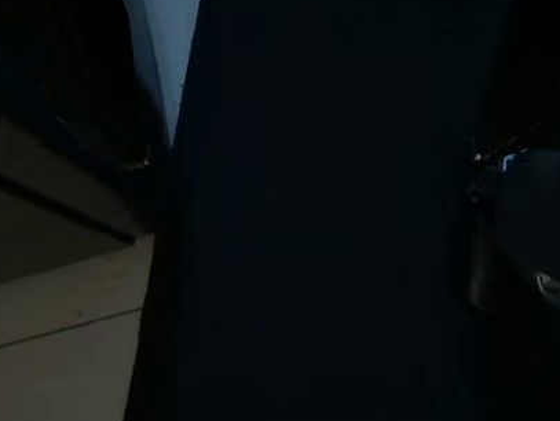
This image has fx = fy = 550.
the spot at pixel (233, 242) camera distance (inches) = 26.3
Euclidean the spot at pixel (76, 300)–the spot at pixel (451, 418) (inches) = 18.6
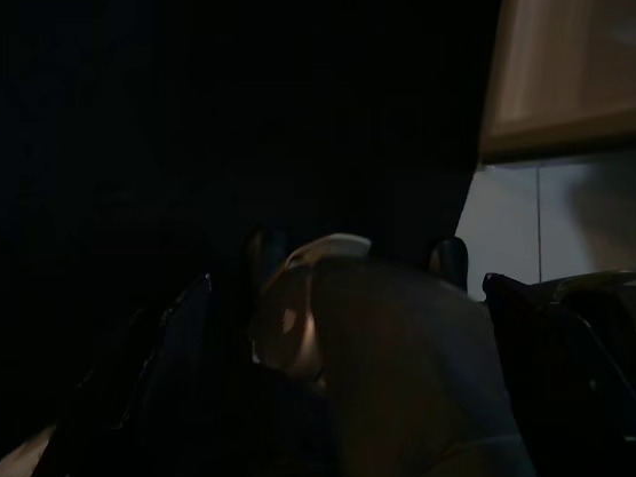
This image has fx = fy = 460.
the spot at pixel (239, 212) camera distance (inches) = 24.6
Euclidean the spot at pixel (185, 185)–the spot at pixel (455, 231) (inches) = 16.1
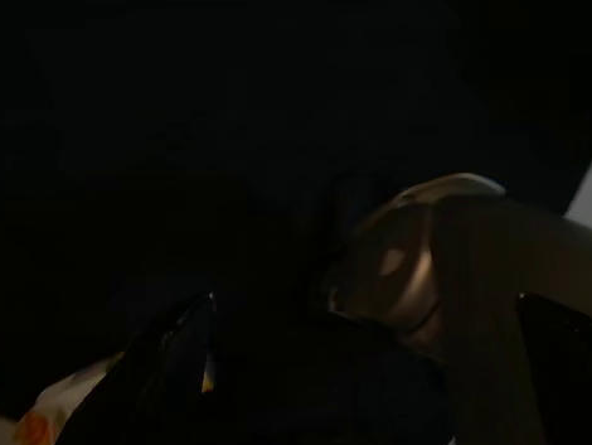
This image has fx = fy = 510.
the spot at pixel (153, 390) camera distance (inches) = 3.1
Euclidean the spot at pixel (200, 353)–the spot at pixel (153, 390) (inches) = 0.9
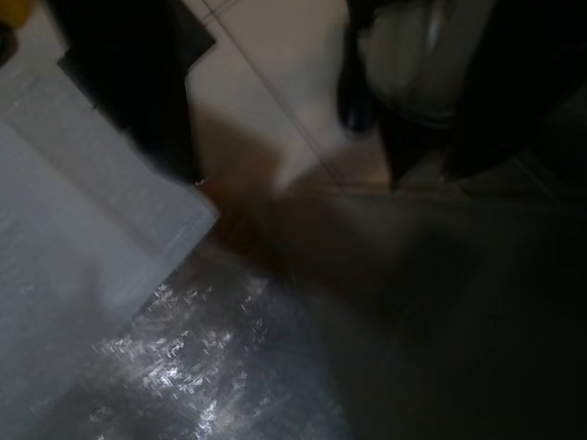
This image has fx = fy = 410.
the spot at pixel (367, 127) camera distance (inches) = 25.6
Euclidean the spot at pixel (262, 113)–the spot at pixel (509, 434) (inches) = 24.4
